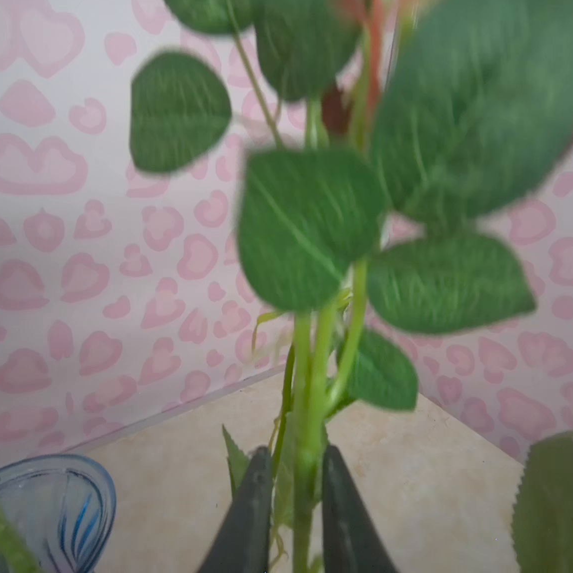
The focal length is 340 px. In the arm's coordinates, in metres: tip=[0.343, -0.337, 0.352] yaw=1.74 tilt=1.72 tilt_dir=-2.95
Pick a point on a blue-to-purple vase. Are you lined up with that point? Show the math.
Blue-to-purple vase: pixel (45, 508)
Where the gripper would land if lowered straight down: (297, 461)
Offset right in the picture ≈ -0.139 m
Offset up in the picture ≈ 0.076 m (as if seen from straight overhead; perspective puts the point's pixel below the landing spot)
Picture right, in the arm's axes = (cos(yaw), sin(yaw)) = (cos(1.74), sin(1.74)) = (-0.168, 0.986)
Picture up, in the arm's axes = (-sin(yaw), cos(yaw)) = (-0.986, -0.168)
Move = offset right * picture right + offset up * picture up = -0.139 * (-0.168, 0.986) + 0.076 * (-0.986, -0.168) = (-0.052, -0.150) m
Target = tip + move = (0.343, -0.337) + (-0.052, -0.150) = (0.291, -0.487) m
Length of the move = sqrt((-0.052)^2 + (-0.150)^2) = 0.159 m
Lined up (within 0.02 m)? 0.159 >= 0.02, so no
